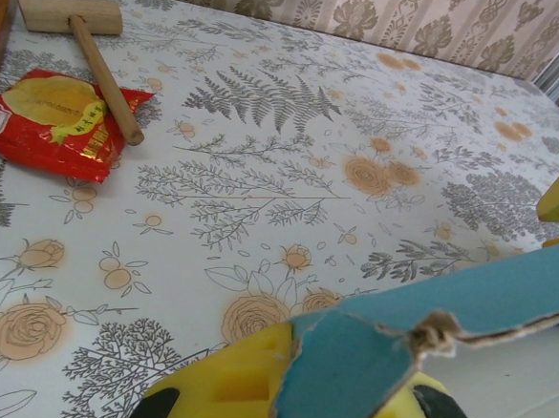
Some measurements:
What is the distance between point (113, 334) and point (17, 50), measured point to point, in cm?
24.4 cm

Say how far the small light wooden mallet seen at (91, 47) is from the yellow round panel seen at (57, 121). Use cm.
9.6 cm

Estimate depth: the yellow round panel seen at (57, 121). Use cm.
22.1 cm

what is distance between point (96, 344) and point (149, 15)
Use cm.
34.1 cm

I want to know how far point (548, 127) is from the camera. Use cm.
53.6 cm

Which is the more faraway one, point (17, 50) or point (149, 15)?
point (149, 15)

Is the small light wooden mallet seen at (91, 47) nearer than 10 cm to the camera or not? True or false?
false

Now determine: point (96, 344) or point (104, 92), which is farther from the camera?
point (104, 92)

